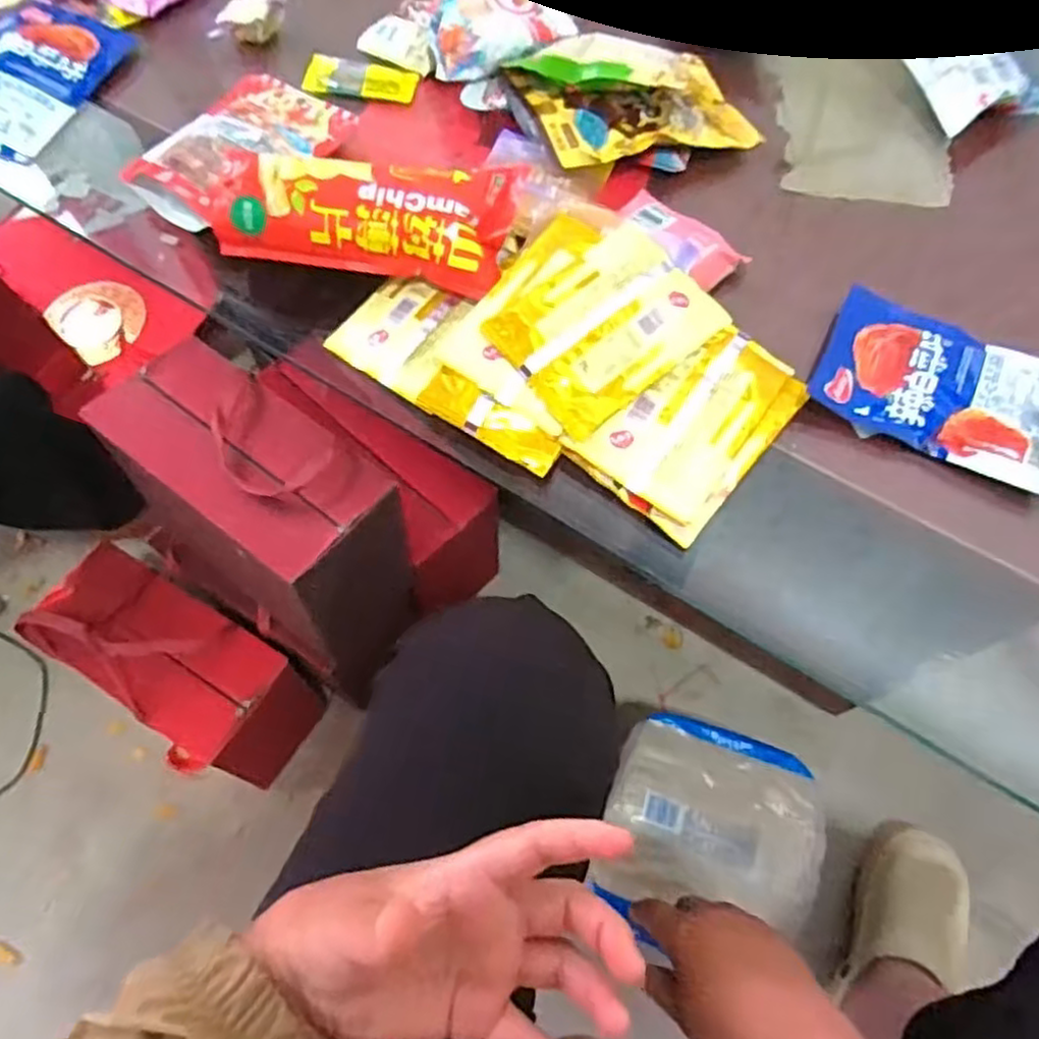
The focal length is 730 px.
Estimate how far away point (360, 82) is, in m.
0.651
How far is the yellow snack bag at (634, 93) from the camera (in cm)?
59.8
